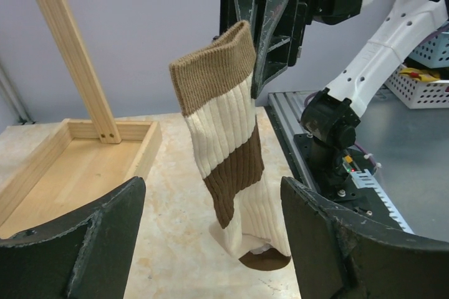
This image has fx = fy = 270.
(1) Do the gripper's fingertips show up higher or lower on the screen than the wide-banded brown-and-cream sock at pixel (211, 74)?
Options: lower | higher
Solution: lower
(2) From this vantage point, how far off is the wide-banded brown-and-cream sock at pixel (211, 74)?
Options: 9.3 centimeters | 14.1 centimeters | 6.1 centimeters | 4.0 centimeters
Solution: 14.1 centimeters
